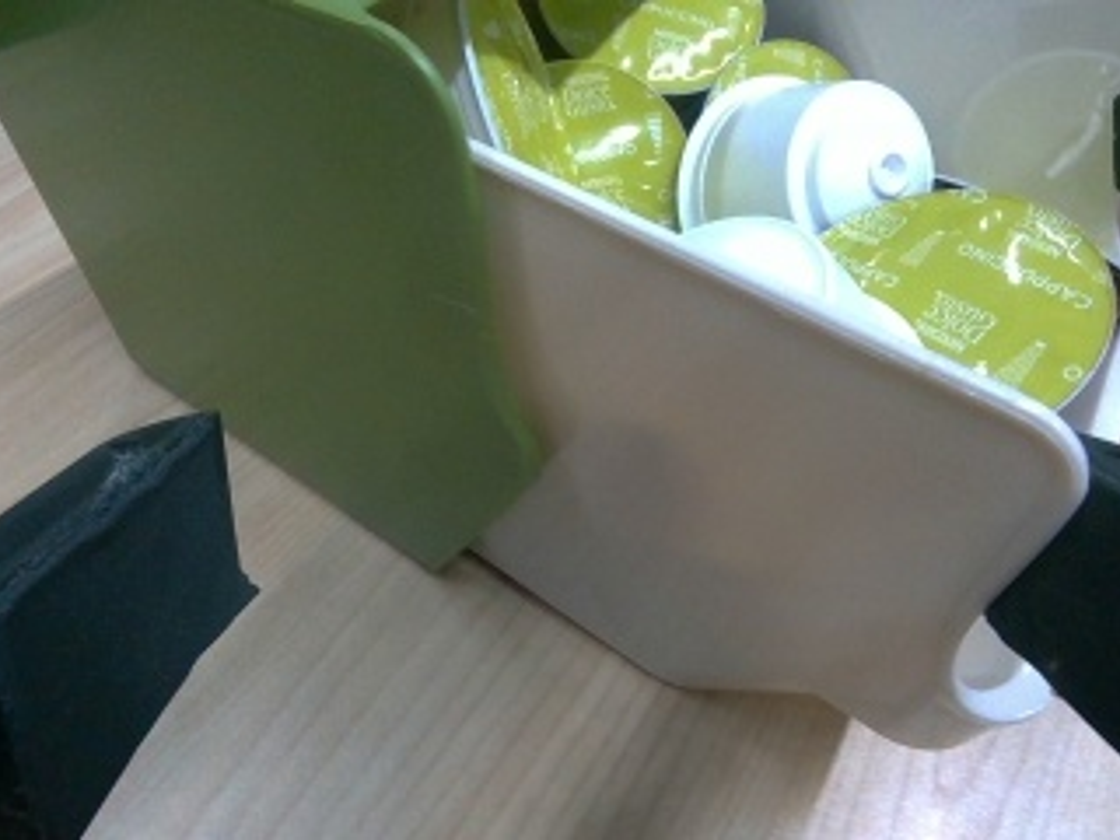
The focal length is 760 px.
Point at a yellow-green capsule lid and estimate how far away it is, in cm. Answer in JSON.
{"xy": [978, 260], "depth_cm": 13.4}
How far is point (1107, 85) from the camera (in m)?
0.163
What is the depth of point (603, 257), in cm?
8.1
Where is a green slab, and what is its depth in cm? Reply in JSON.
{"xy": [236, 131], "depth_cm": 11.3}
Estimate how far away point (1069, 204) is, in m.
0.174
